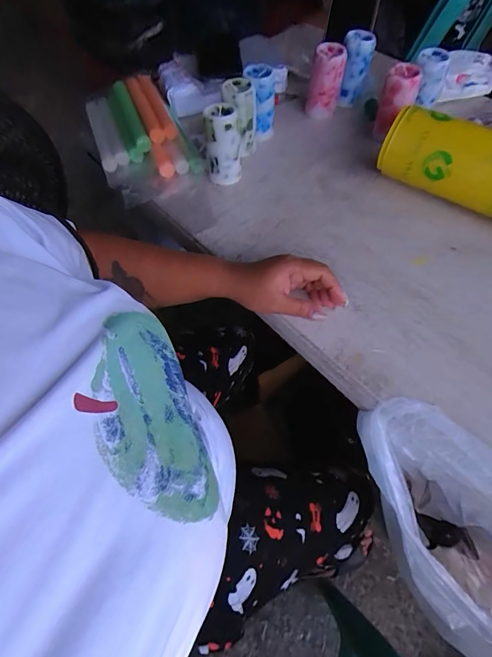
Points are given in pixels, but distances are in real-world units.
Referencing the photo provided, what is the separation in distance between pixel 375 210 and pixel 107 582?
0.528m

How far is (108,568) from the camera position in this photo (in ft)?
0.611

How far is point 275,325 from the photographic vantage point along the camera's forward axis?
0.462 m

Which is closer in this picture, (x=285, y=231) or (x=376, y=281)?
(x=376, y=281)

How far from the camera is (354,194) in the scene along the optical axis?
1.791ft

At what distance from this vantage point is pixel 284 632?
0.874m

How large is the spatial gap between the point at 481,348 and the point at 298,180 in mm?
346

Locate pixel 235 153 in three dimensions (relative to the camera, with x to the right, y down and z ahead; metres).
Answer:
(-0.016, -0.254, 0.530)

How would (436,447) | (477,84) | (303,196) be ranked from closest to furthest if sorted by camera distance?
(436,447) < (303,196) < (477,84)

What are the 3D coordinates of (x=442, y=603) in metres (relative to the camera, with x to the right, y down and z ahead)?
(0.207, 0.289, 0.385)

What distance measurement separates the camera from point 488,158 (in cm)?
45.0

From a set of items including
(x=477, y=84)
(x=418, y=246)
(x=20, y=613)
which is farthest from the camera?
(x=477, y=84)

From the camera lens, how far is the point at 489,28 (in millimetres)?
1207

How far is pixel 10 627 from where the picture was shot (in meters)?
0.150

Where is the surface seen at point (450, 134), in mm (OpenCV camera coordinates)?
(261, -247, 466)

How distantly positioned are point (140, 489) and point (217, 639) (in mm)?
286

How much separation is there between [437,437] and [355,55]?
584 millimetres

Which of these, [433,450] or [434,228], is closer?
[433,450]

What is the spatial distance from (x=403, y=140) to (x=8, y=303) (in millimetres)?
510

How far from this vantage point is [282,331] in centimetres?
45.4

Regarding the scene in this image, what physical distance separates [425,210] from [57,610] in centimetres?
57.9

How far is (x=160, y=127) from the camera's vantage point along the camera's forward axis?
0.575 metres

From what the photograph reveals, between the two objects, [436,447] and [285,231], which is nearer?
[436,447]
